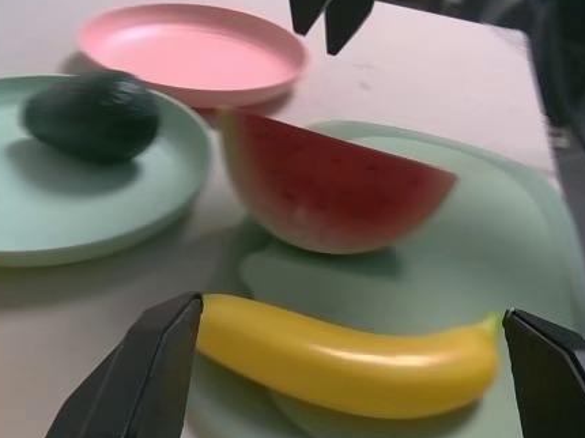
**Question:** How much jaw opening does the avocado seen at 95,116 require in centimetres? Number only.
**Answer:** 5.1

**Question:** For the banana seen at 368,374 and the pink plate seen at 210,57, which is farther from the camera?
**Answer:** pink plate

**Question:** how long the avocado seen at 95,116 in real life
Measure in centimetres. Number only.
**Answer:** 7.9

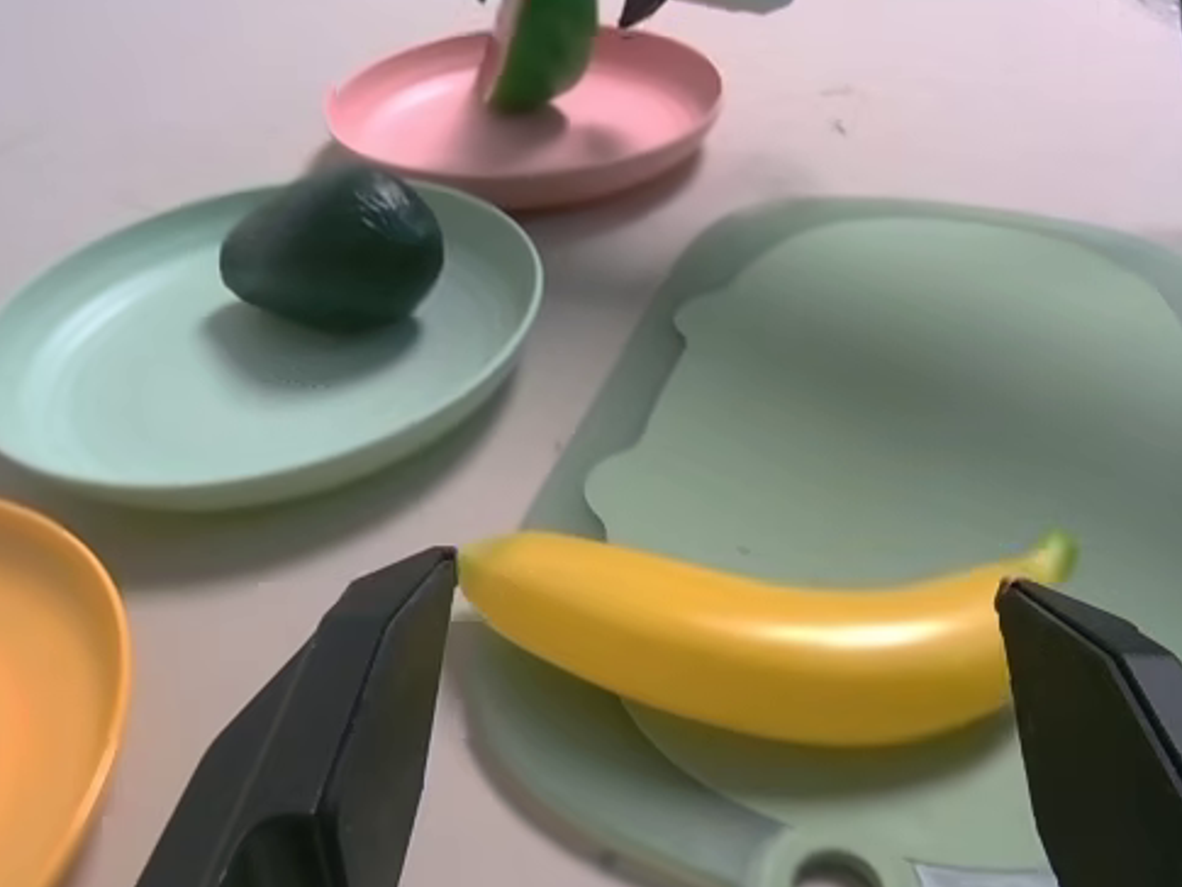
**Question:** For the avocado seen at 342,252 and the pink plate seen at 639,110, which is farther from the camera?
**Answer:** pink plate

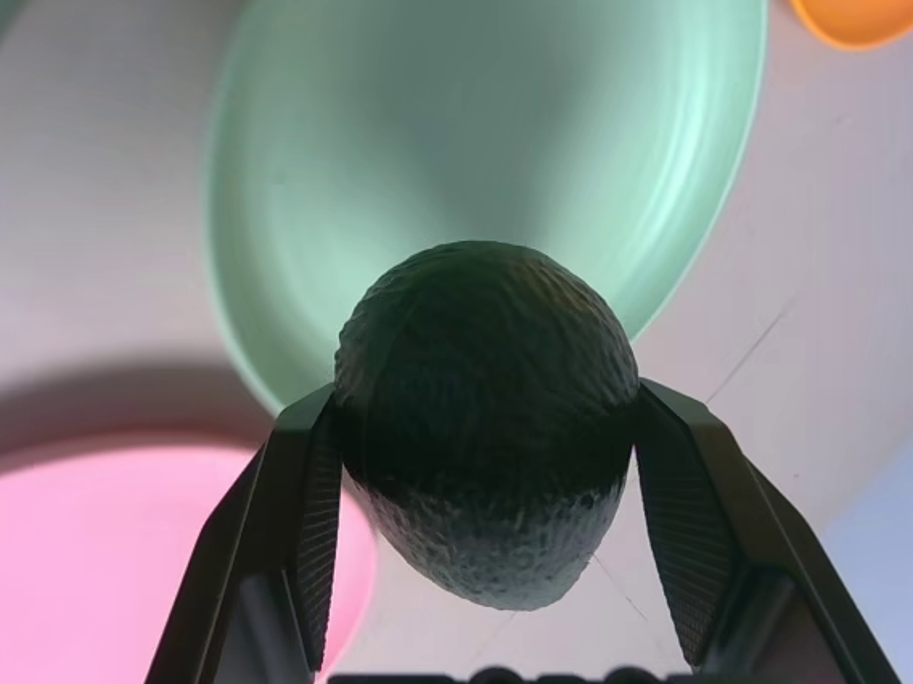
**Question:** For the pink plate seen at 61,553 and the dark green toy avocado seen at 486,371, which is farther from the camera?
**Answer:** pink plate

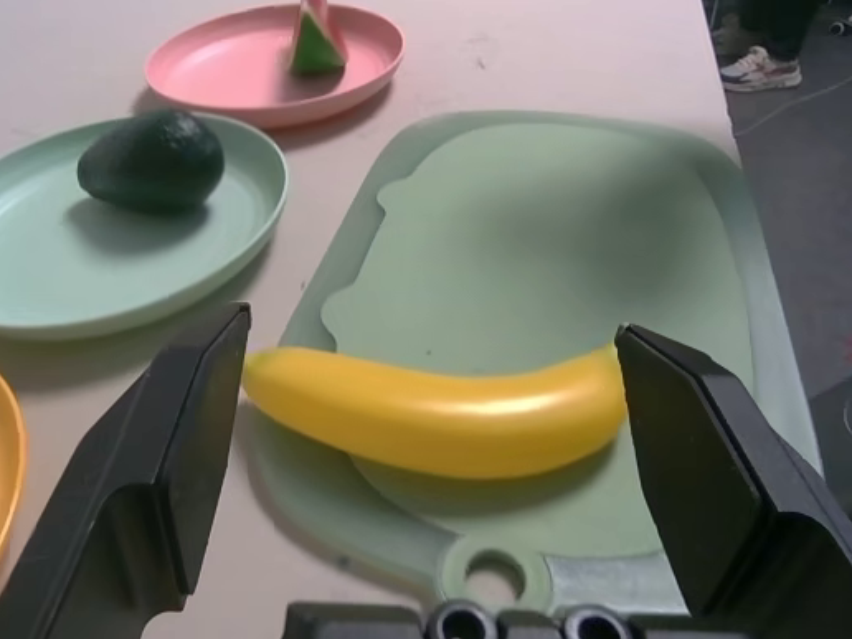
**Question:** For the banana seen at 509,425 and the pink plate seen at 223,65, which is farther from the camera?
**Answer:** pink plate

